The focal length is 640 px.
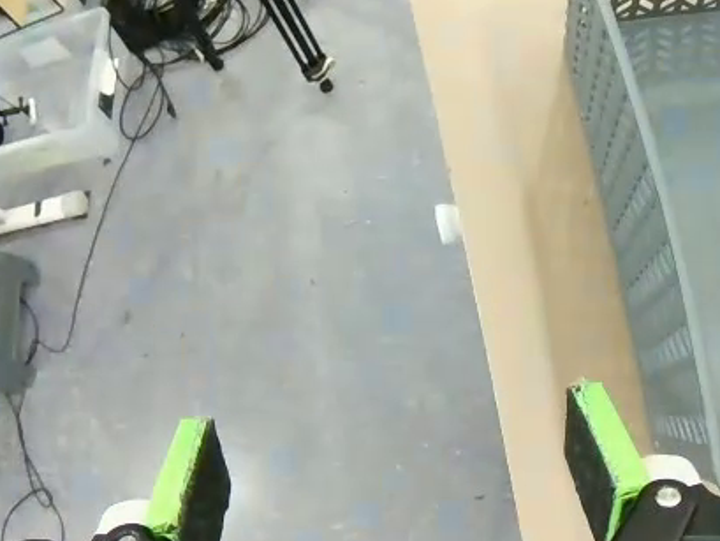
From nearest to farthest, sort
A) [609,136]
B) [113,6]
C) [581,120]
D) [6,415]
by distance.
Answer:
[609,136] < [581,120] < [6,415] < [113,6]

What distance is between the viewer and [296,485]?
1.222 metres

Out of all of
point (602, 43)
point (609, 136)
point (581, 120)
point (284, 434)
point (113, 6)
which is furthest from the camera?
point (113, 6)

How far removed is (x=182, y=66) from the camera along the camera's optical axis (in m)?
1.530

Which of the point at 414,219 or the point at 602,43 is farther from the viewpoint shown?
the point at 414,219

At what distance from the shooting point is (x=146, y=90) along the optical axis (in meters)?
1.533

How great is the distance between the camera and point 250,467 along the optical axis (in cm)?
125.0

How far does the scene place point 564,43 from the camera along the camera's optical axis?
0.385 meters

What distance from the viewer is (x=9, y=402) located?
1403mm

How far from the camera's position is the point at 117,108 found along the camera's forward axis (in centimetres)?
151.4

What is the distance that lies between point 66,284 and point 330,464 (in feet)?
2.532

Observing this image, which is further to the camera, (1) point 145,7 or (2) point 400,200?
(1) point 145,7

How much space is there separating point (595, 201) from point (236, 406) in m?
1.062

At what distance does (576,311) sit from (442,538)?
935 millimetres

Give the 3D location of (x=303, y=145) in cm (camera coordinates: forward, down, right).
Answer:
(140.0, -27.7, -12.8)

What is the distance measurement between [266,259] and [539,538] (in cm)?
108.7

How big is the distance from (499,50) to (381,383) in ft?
3.021

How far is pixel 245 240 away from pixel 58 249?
51.4 centimetres

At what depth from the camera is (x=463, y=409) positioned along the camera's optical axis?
1191 mm

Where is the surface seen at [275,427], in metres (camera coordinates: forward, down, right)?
(1.260, 0.317, -0.173)

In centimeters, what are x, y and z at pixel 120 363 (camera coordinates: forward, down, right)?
(136.4, 21.5, -54.1)

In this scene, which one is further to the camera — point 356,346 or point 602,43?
point 356,346

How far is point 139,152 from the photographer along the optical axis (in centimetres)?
149.1
